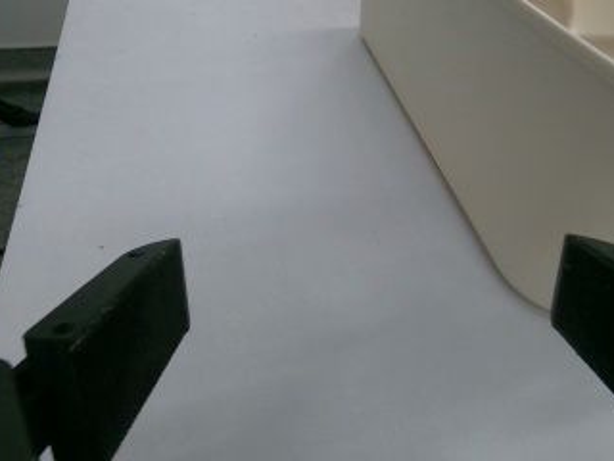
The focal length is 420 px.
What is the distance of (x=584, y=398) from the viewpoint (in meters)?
0.143

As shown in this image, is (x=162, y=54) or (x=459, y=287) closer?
(x=459, y=287)

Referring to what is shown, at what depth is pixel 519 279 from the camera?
0.160m

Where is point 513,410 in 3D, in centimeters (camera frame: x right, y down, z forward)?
(7.1, 6.2, 14.0)

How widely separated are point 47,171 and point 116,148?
3.2 centimetres

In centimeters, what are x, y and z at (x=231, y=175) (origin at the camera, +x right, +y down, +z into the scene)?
(-3.7, -2.7, 20.7)

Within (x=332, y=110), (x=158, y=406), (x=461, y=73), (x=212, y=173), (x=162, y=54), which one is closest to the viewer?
(x=158, y=406)

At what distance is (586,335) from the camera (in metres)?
0.084

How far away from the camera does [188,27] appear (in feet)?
0.983

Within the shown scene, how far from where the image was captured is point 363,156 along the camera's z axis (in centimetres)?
22.0

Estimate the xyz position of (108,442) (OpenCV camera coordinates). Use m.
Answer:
(-0.031, 0.033, 0.067)

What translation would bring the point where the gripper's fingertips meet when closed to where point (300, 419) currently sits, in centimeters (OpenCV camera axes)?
(-1.7, 5.4, 2.3)

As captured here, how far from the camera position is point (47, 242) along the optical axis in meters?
0.177

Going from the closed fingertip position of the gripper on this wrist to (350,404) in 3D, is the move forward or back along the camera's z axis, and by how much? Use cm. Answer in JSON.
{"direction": "forward", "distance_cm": 2.7}

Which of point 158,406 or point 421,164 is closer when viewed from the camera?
point 158,406

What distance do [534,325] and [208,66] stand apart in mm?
235

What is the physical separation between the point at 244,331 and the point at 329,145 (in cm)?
11.4

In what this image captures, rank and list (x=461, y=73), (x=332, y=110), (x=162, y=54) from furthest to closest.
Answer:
(x=162, y=54), (x=332, y=110), (x=461, y=73)

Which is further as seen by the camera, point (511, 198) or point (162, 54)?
point (162, 54)

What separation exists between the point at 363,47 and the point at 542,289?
215 millimetres

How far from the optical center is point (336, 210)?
0.195 metres

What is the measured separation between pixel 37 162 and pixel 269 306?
0.454ft

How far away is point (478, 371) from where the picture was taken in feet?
0.486

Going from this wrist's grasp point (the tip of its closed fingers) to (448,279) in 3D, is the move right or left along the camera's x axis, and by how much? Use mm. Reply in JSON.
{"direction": "right", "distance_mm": 44}

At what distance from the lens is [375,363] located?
0.149 m

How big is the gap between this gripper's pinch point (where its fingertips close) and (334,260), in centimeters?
6.4

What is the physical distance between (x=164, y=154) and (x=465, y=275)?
0.156 meters
